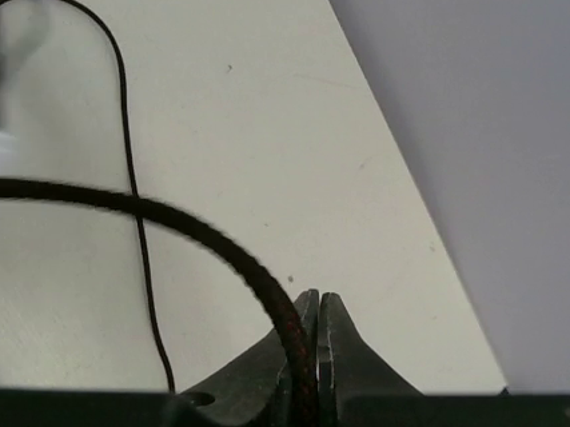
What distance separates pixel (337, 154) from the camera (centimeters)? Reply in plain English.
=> About 55.2 centimeters from the camera.
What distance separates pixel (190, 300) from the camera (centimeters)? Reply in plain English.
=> About 43.2 centimeters from the camera.
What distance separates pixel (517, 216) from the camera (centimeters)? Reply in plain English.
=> About 53.5 centimeters from the camera.
